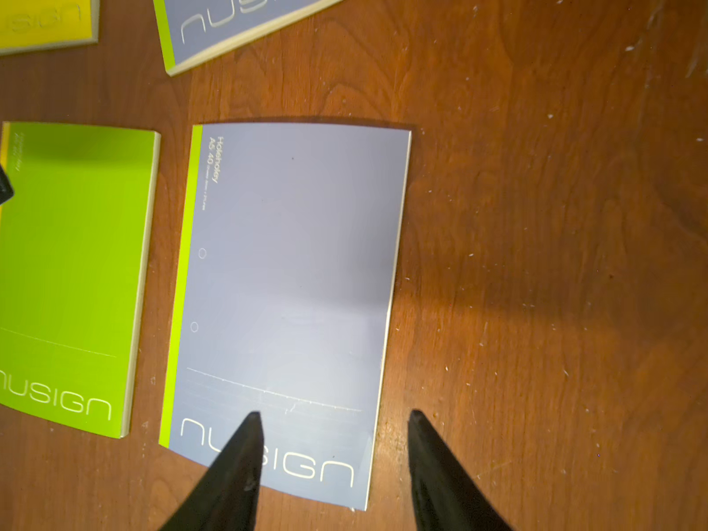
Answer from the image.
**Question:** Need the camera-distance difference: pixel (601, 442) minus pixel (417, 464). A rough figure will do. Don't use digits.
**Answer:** Eight centimetres.

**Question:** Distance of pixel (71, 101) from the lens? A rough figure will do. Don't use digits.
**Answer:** Twenty-two centimetres.

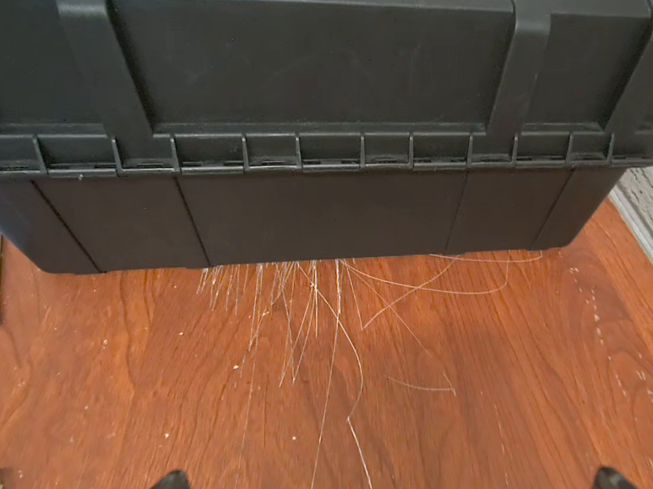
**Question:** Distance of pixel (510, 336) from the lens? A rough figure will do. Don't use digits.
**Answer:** Twenty-five centimetres.

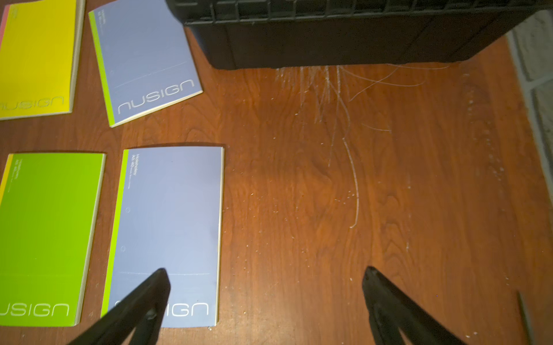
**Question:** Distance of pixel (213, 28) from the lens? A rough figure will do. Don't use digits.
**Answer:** Twenty-three centimetres.

